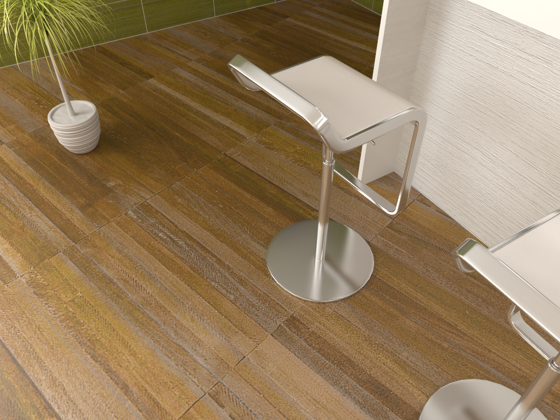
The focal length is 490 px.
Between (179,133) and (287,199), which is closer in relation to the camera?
(287,199)

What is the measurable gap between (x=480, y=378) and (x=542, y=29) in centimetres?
105

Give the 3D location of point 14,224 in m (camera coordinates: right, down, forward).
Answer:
(-1.12, 0.06, 2.06)

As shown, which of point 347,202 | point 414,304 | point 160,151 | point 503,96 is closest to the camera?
point 503,96

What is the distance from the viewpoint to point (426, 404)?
150cm

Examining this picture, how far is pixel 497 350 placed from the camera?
1.64 metres

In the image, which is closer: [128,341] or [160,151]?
[128,341]

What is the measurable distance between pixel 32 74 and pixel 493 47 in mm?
2610

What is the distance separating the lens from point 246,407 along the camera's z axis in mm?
1501

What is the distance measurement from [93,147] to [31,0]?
2.34 feet

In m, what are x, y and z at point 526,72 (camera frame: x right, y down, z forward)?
(0.78, -0.44, 1.55)

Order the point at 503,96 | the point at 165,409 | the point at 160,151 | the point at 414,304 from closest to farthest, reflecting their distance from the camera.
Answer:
the point at 165,409 < the point at 503,96 < the point at 414,304 < the point at 160,151

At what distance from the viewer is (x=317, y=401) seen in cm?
151

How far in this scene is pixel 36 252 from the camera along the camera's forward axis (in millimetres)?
1948

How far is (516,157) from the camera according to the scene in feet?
5.59

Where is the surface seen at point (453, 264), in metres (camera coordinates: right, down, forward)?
(0.68, 0.21, 1.91)

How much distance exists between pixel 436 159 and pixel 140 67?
1939mm

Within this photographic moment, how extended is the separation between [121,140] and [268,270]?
3.73 ft

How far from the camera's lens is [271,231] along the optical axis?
2037 millimetres

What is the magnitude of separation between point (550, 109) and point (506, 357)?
2.67ft

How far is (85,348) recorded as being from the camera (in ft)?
5.39

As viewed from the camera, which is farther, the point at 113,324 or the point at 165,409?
the point at 113,324

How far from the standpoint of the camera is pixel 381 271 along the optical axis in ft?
6.19
